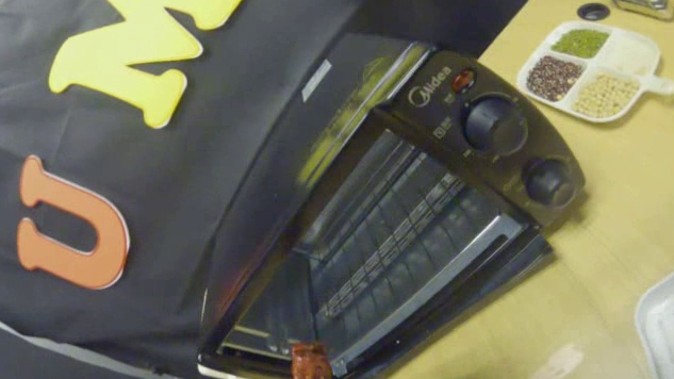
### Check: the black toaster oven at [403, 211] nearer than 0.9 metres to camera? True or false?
true

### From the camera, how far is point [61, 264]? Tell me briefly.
0.576 metres, roughly.

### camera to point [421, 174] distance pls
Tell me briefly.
0.384 metres, roughly.

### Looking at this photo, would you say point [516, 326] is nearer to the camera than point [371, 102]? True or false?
false

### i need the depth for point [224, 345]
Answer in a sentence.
I'd say 0.262 metres.

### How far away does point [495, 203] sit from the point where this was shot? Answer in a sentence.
I'd estimate 0.232 metres.

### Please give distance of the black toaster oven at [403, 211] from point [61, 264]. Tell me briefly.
Just about 0.741 metres.

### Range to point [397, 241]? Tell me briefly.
Maybe 0.355 metres.

